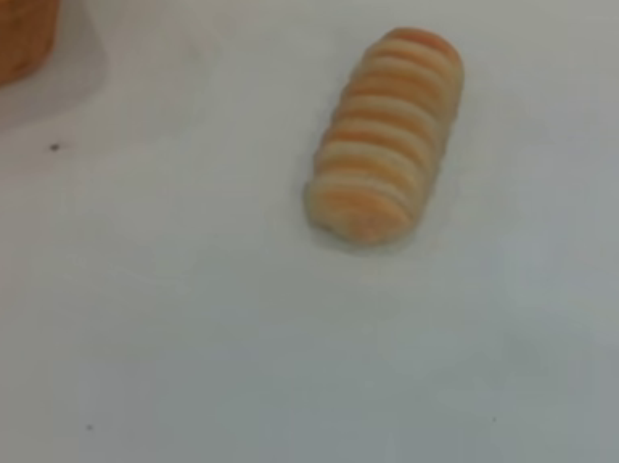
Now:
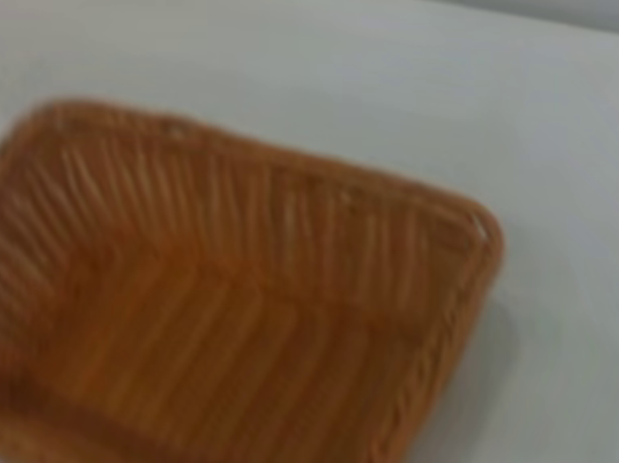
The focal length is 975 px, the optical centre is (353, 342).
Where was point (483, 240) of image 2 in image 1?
out of view
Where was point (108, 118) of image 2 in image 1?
out of view
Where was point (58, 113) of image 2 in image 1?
out of view
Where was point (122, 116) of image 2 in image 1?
out of view
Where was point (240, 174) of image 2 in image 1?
out of view
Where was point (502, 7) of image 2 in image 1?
out of view
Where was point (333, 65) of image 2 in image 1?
out of view
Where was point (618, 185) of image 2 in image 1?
out of view
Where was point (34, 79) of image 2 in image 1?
out of view
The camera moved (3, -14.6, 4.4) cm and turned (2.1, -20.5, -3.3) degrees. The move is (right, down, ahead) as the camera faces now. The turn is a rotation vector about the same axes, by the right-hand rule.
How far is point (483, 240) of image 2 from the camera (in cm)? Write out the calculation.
In image 1: out of view, so can't triangulate
Estimated depth ≈ 47.7 cm
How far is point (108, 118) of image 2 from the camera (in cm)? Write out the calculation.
In image 1: out of view, so can't triangulate
Estimated depth ≈ 55.3 cm
